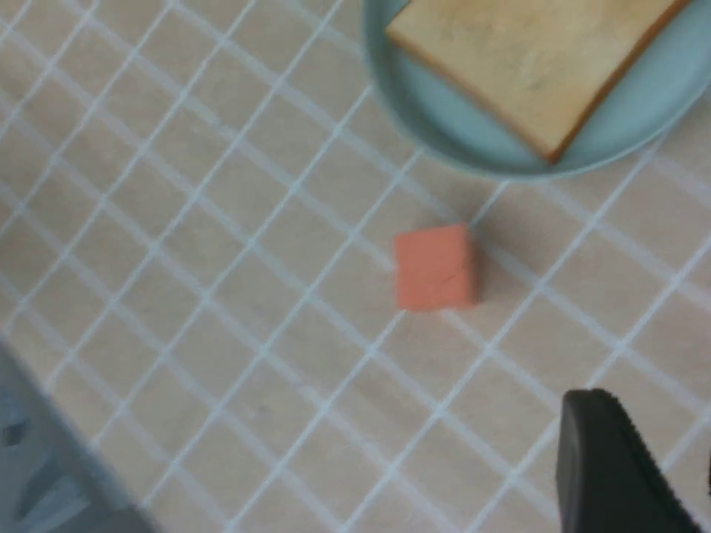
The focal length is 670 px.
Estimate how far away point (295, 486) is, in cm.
35.6
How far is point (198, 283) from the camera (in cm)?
38.8
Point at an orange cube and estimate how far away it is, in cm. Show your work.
Location: (436, 283)
Opposite edges: (432, 229), (437, 309)
Apparent size = √((437 − 432)² + (309 − 229)²) = 80 px
Real size ≈ 3.8 cm
Distance from the camera = focal length × real size ÷ apparent size = 670 × 3.8 ÷ 80 = 31.8 cm
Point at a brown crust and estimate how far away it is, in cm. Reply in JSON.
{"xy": [552, 154], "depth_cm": 32.6}
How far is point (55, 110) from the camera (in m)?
0.434
